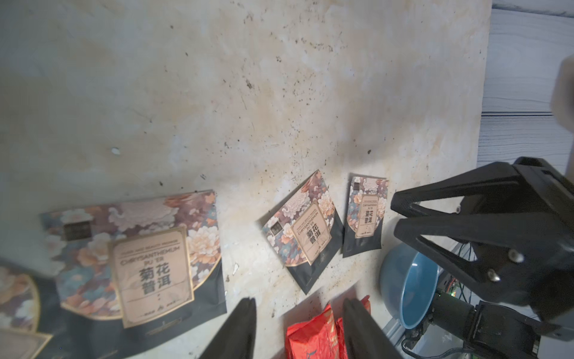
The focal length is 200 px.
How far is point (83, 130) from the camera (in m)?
0.10
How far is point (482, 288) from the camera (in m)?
0.13
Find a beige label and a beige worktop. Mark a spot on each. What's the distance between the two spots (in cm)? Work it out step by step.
Beige label: at (137, 257), depth ≈ 11.9 cm
Beige worktop: at (218, 109), depth ≈ 13.4 cm
Difference in the image plane ≈ 9.8 cm
Depth difference = 13.4 - 11.9 = 1.5 cm
Distance = √(difference in the image plane² + depth difference²) = √(9.8² + 1.5²) = 9.9 cm
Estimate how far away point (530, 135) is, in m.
0.45
